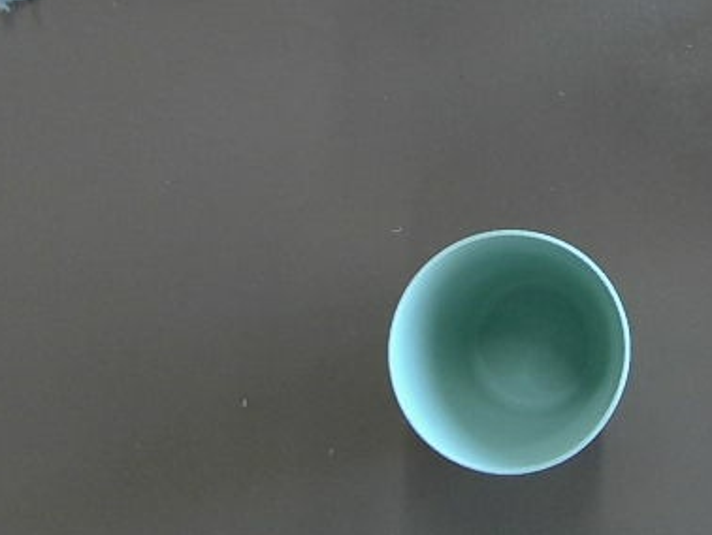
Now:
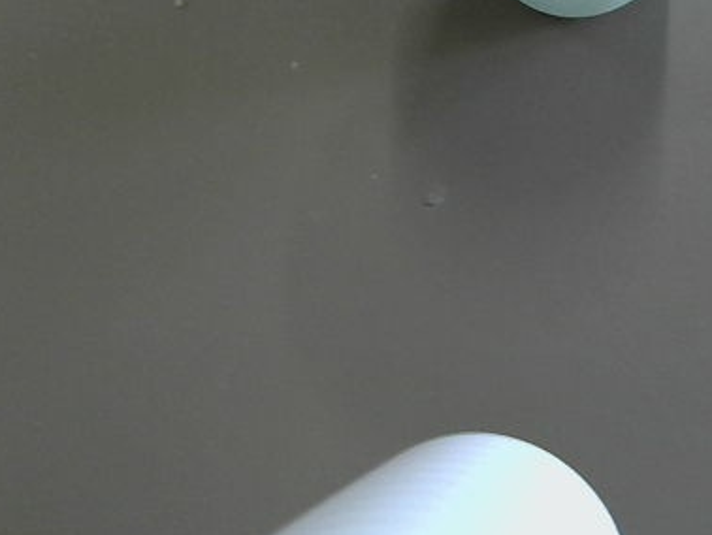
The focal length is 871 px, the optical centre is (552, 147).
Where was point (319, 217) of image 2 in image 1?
out of view
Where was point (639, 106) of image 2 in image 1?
[581, 478]
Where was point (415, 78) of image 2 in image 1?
[418, 458]
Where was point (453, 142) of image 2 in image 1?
[447, 508]
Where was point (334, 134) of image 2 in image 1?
[360, 503]
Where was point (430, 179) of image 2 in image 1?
out of view
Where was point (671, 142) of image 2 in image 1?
[605, 505]
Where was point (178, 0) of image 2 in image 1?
[243, 401]
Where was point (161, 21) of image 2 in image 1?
[231, 417]
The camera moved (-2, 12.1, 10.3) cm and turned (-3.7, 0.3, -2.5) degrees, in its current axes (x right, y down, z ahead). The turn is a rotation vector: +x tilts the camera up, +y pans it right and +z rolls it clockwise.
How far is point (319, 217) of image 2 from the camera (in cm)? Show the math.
Same point in image 1: out of view, so can't triangulate
Estimated depth ≈ 25.4 cm
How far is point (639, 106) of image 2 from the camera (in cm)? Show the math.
Same point in image 1: (581, 478)
Lens distortion: small
With the camera's turn undone = (581, 478) rotated by (3.7, -0.3, 2.5) degrees = (563, 416)
Disparity in y = 416 - 106 = 310 px
Pixels from centre = 416 - 147 = 269 px
Depth = (focal length * move down - pixels from centre * move ahead) / disparity = (871 * 12.1 - 269 * 10.3) / 310 = (10539.1 - 2770.7) / 310 = 7768.4 / 310 = 25.1 cm
